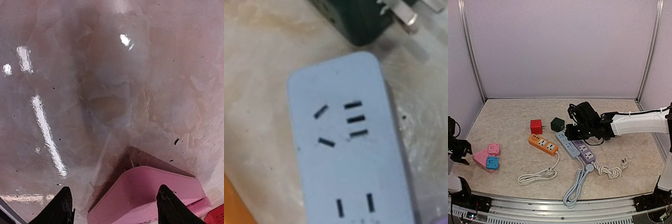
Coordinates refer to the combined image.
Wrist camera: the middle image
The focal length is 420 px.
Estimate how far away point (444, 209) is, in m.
0.178
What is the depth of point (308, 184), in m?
0.174
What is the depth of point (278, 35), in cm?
23.0
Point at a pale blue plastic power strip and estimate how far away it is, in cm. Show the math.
Position in the image: (352, 180)
Edges: (301, 183), (406, 167)
Size in the image = sqrt((406 - 301)^2 + (183 - 167)^2) = 106 px
Physical size ≈ 4.4 cm
Depth = focal length * physical size / size in the image = 420 * 4.4 / 106 = 17.4 cm
